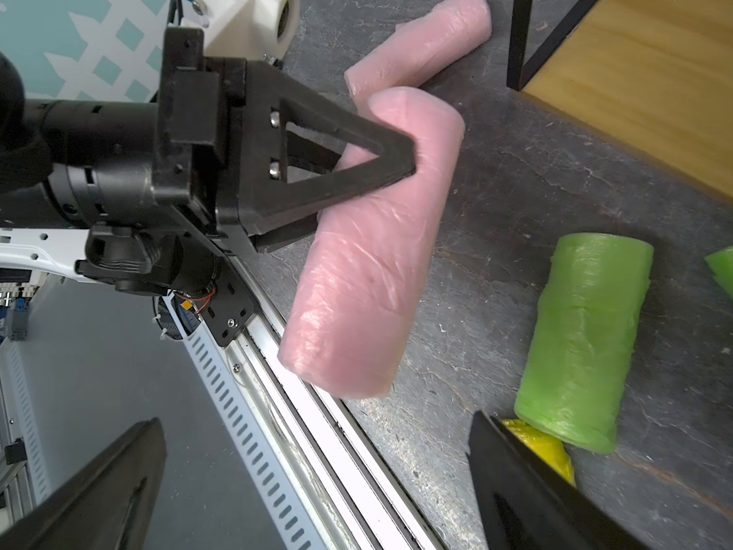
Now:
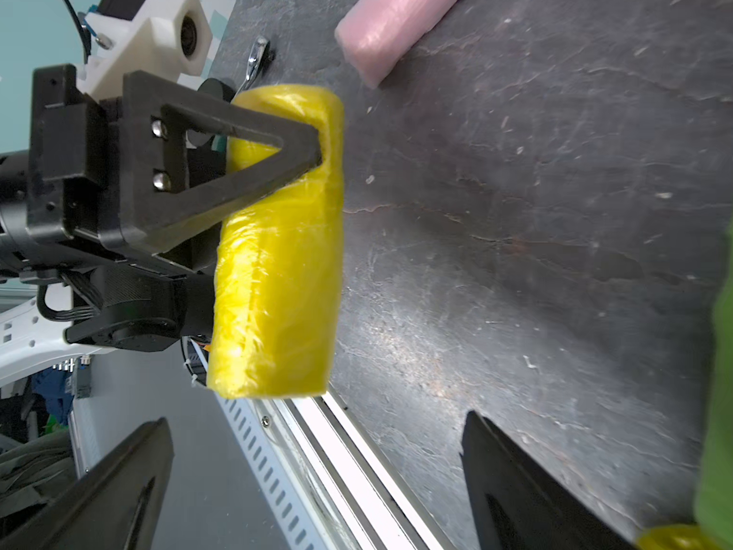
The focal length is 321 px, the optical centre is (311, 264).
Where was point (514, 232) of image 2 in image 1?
[444, 244]
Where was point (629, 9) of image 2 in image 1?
[526, 121]
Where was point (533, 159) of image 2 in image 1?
[462, 199]
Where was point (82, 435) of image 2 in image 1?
[7, 384]
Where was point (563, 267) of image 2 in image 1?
[469, 270]
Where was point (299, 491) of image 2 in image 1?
[260, 423]
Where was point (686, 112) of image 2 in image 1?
[544, 190]
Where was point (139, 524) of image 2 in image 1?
on the gripper
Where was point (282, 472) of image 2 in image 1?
[246, 408]
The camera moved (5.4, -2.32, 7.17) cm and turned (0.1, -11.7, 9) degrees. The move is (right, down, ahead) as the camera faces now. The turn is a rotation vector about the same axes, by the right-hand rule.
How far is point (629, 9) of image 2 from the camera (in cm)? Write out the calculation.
Match in image 1: (526, 121)
Lens distortion: small, but non-square pixels can throw off triangulation
Depth ≈ 17.9 cm
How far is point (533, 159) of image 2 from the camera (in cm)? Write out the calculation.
Match in image 1: (462, 199)
Lens distortion: small, but non-square pixels can throw off triangulation
Depth ≈ 20.1 cm
